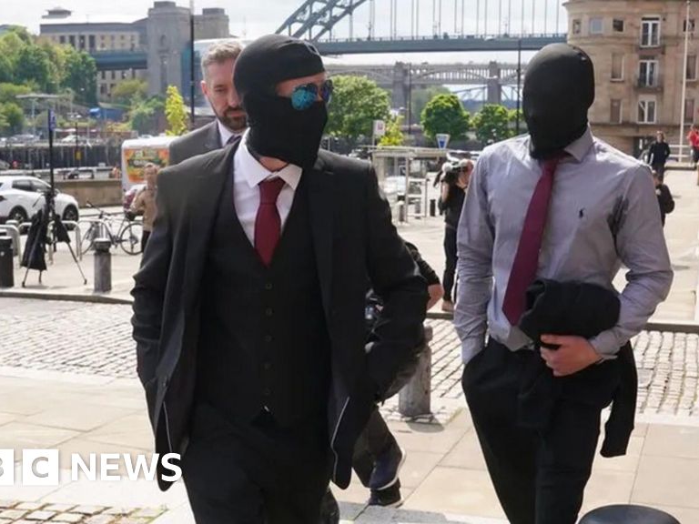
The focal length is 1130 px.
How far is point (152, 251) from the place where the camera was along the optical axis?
136 inches

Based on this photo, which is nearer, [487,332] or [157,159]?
[487,332]

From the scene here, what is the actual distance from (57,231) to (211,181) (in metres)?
18.6

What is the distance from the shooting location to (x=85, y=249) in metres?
23.9

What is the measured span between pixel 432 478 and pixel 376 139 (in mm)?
50241

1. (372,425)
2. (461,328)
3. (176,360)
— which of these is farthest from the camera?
(372,425)

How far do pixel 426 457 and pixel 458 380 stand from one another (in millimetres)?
2901

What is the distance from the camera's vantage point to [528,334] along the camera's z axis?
11.9ft

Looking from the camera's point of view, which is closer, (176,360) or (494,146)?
(176,360)

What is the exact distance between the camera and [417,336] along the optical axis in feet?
11.4

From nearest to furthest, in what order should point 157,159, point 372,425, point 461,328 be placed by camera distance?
1. point 461,328
2. point 372,425
3. point 157,159

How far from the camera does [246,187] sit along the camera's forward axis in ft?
11.2

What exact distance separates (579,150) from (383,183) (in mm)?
29315

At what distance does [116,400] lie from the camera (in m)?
8.87

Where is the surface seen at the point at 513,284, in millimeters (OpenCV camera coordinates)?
(546, 74, 3759)

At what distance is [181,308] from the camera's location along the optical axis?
3321 mm

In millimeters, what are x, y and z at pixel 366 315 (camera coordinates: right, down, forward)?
(56, 176, 3756)

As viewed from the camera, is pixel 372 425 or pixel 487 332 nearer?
pixel 487 332

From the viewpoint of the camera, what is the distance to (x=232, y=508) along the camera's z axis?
3288mm

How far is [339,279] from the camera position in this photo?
3.34 m

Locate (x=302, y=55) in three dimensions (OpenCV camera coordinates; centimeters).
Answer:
(-14, -60, 331)

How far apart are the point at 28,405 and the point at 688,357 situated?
245 inches

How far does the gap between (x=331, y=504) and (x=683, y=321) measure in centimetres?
969
